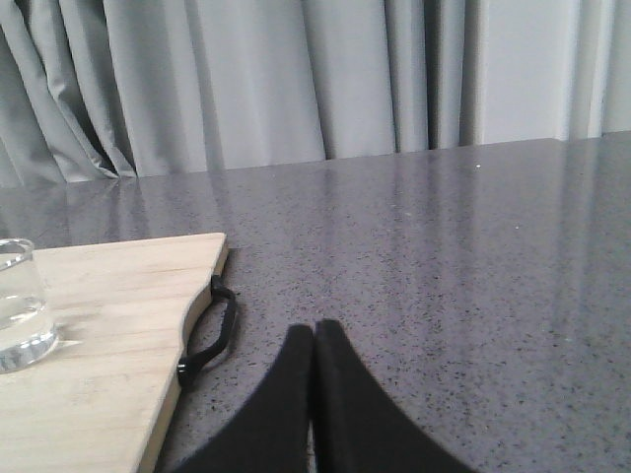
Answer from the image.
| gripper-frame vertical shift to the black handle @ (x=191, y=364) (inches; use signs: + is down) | 3.6 |
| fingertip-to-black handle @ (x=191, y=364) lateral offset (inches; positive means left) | 2.7 |
